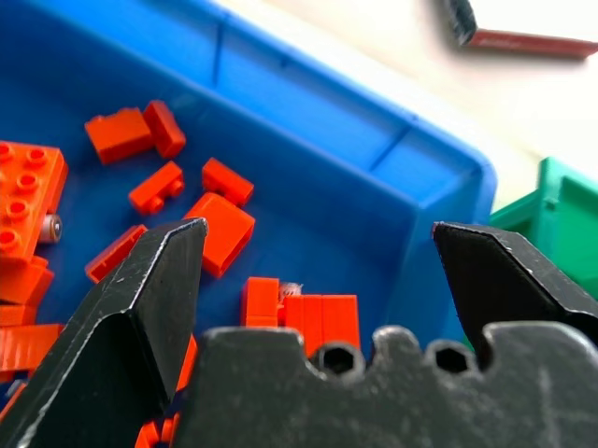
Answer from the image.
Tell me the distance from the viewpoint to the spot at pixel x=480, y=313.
7.8 cm
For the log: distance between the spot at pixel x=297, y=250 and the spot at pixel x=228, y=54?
11.2 cm
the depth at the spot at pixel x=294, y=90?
19.7 cm
